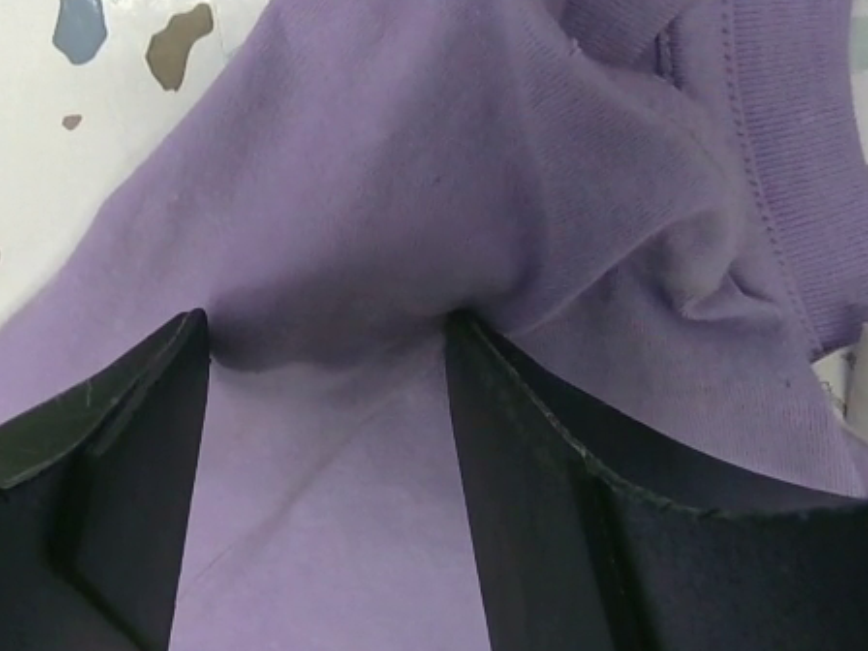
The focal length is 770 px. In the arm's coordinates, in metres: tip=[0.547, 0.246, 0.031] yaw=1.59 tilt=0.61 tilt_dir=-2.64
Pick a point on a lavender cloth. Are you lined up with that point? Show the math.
Lavender cloth: pixel (543, 95)
Spot straight below the gripper: (331, 323)
Offset right in the image ≈ 0.037 m
Offset up in the image ≈ 0.048 m
Image right, in the arm's axes = (cos(yaw), sin(yaw)) = (cos(1.59), sin(1.59)) = (-0.019, 1.000)
Image up, in the arm's axes = (-sin(yaw), cos(yaw)) = (-1.000, -0.019)
Move = offset right · image right + offset up · image up = 0.037 · (-0.019, 1.000) + 0.048 · (-1.000, -0.019) = (-0.049, 0.036) m
New position = tip + move = (0.547, 0.246) + (-0.049, 0.036) = (0.498, 0.282) m
Distance to move = √((-0.049)² + 0.036²) = 0.061 m
Lined up (within 0.02 m)? 0.061 ≥ 0.02, so no
